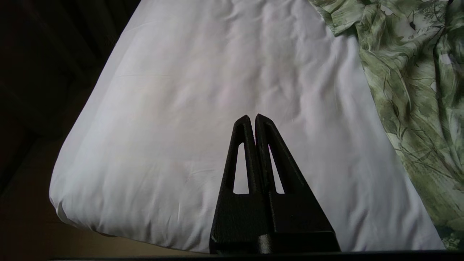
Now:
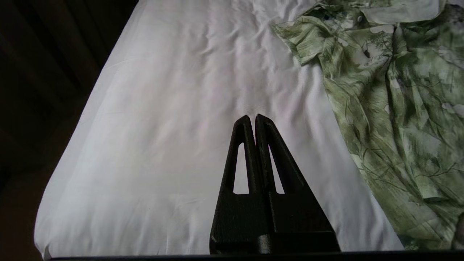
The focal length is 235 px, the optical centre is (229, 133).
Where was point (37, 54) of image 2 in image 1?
[62, 22]
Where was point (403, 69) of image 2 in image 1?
[455, 43]
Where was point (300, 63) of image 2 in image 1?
[333, 34]
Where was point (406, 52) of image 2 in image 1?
[462, 24]
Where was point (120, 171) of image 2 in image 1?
[135, 134]
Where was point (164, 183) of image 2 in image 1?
[180, 149]
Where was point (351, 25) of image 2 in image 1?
out of view
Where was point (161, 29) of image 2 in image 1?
out of view
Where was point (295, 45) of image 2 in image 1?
[329, 14]
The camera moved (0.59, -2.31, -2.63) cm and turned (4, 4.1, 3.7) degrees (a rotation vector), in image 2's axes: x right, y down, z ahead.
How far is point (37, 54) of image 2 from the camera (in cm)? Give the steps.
Match in image 1: (62, 22)
Lens distortion: small
With the camera's turn undone = (62, 22) rotated by (-4, -4.1, -3.7) degrees = (34, 48)
Disparity in y = 48 - 54 = -6 px, too small to triangulate
Depth by eye ~ 113.5 cm
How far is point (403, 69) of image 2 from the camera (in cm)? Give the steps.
Match in image 1: (455, 43)
Lens distortion: too large to triangulate
Depth by eye ~ 47.5 cm
